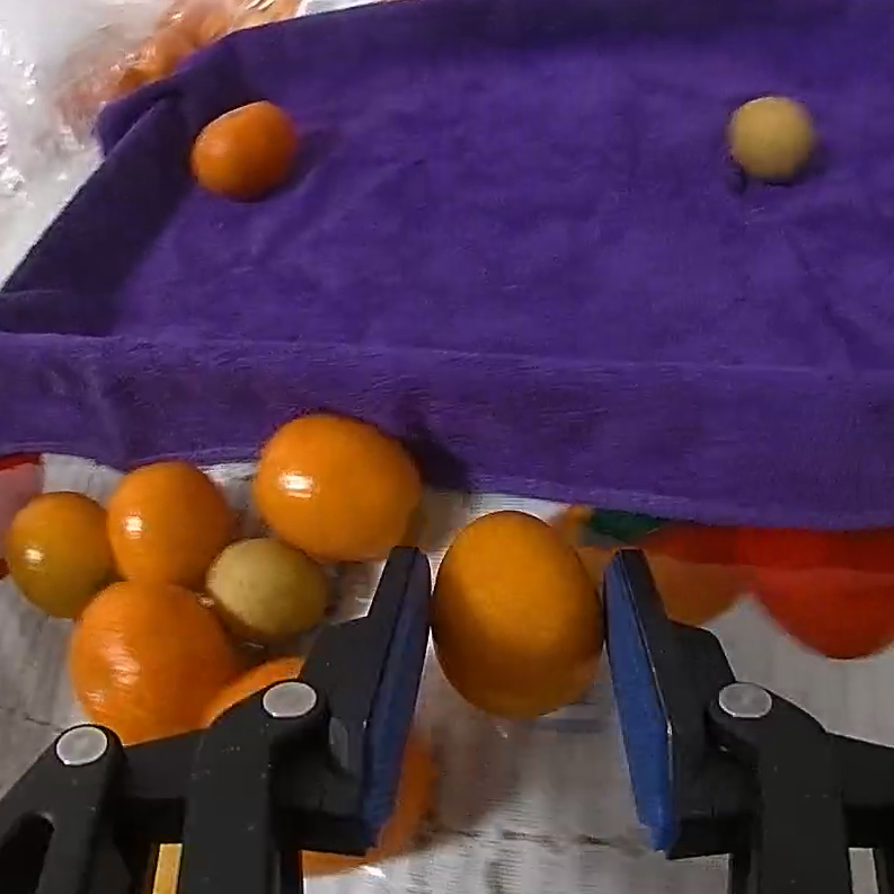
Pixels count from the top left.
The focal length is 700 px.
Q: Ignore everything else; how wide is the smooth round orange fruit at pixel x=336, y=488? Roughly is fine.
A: 4 cm
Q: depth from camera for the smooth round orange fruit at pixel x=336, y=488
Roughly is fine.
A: 14 cm
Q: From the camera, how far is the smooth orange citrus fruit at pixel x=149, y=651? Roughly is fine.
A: 11 cm
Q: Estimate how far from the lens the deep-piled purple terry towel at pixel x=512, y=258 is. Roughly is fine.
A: 20 cm
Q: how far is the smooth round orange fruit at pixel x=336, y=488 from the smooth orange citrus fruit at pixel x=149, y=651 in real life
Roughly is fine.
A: 5 cm
